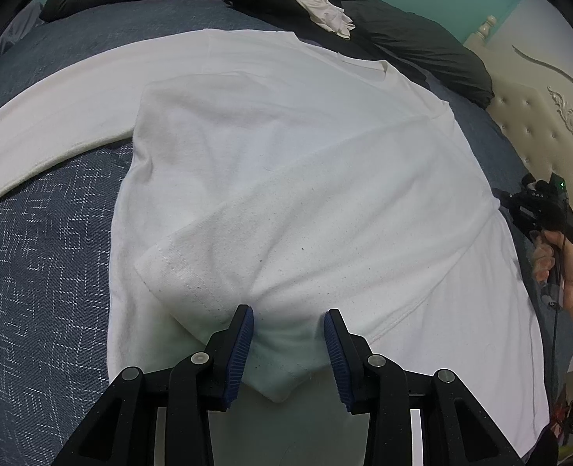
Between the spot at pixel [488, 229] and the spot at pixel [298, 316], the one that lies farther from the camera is the spot at pixel [488, 229].
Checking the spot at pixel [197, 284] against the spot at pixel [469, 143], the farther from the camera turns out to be the spot at pixel [469, 143].
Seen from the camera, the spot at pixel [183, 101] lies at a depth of 0.12 m.
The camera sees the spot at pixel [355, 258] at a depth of 0.14 m.
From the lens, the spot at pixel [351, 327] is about 0.12 m away.
